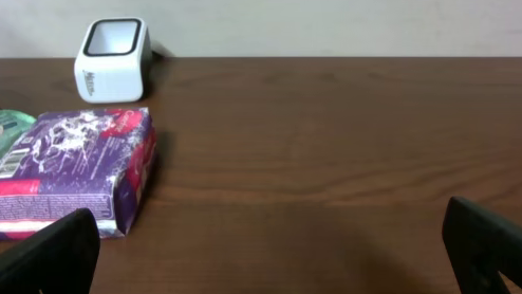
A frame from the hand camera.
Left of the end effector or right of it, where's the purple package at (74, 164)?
left
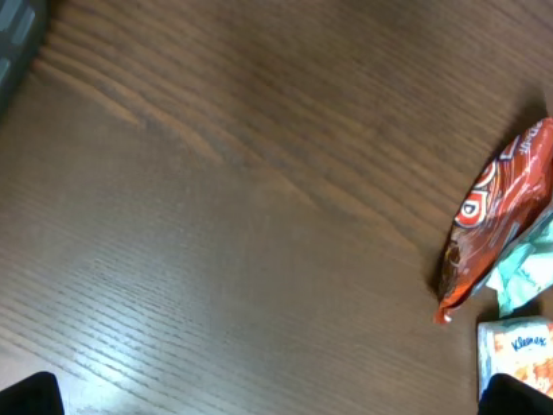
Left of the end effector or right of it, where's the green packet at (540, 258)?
right
